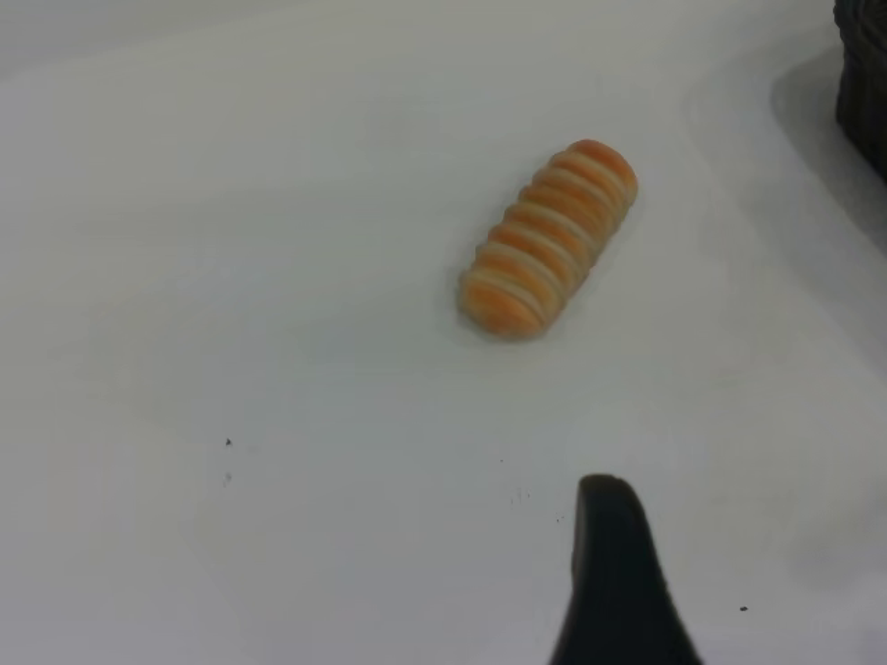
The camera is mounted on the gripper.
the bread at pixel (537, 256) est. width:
6.4 centimeters
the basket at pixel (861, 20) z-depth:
50.8 centimeters
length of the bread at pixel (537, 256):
14.3 centimeters
